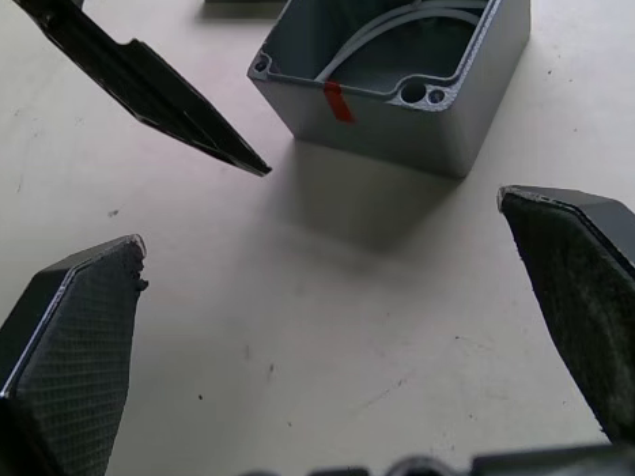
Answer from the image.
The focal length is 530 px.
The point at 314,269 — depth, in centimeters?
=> Around 18.8 centimeters
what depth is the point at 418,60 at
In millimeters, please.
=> Around 208 millimeters
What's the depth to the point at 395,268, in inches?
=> Around 7.0 inches
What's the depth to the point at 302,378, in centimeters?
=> Around 17.1 centimeters
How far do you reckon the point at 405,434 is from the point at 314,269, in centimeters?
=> Around 6.1 centimeters
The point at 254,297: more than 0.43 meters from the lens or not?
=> No
